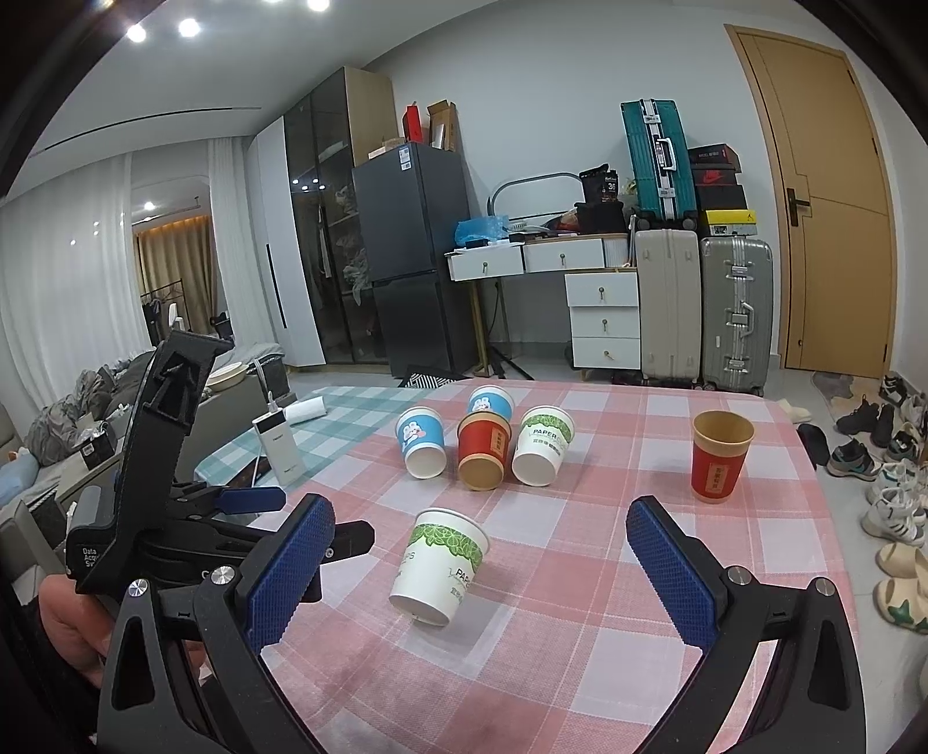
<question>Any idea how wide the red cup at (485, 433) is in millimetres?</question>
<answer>60 millimetres.</answer>
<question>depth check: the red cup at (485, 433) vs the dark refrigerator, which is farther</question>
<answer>The dark refrigerator.</answer>
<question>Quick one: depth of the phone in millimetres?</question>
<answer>706 millimetres.</answer>
